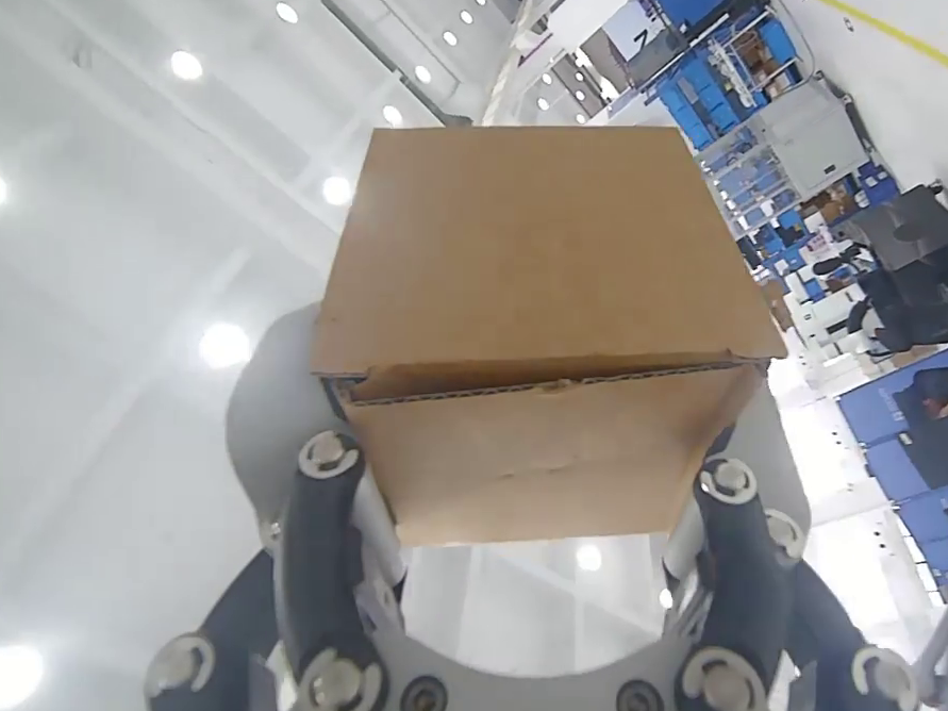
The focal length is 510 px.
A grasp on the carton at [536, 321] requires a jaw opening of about 8.2cm.
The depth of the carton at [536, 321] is 9.0cm.
